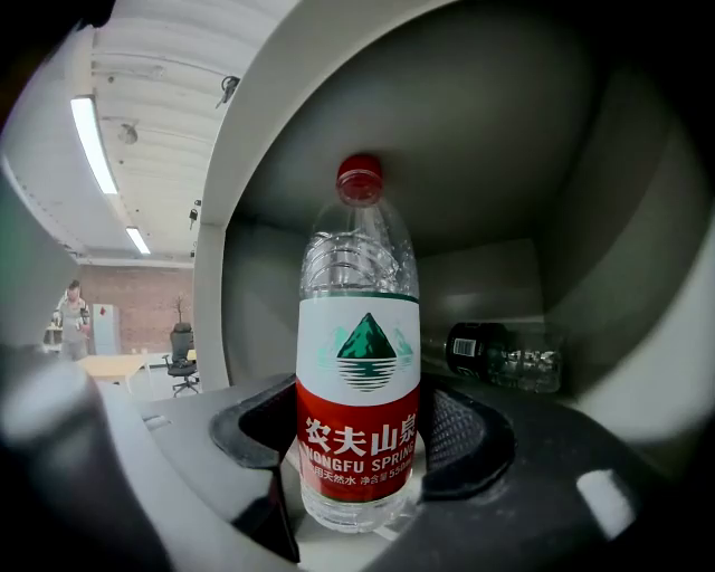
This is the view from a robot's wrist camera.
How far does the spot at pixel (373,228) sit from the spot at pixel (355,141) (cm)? approx. 6.1 centimeters
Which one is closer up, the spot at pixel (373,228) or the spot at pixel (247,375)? the spot at pixel (373,228)
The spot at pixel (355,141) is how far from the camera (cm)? approx. 8.6 centimeters
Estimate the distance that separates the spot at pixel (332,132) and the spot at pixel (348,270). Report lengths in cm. approx. 8.5 centimeters
